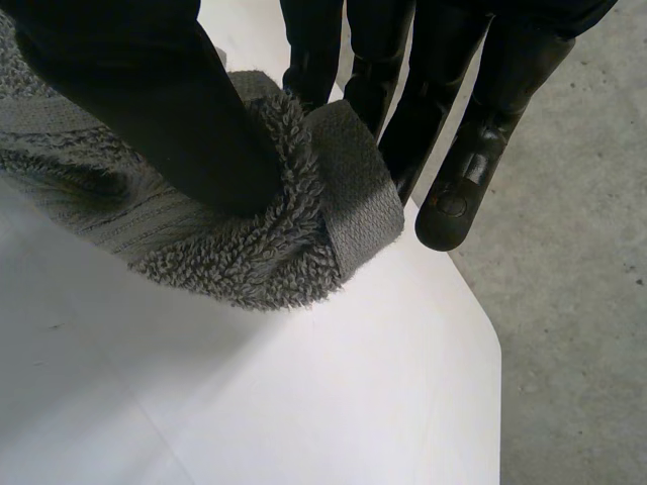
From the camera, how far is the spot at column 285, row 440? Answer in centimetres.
20.8
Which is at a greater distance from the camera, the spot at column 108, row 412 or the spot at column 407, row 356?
spot at column 407, row 356
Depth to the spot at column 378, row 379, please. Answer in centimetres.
30.5
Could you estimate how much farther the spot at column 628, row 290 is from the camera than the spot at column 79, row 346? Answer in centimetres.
41.4
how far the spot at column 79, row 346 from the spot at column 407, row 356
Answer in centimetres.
27.9
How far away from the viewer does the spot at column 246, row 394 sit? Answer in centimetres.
20.4
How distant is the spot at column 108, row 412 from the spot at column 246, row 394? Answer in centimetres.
6.9
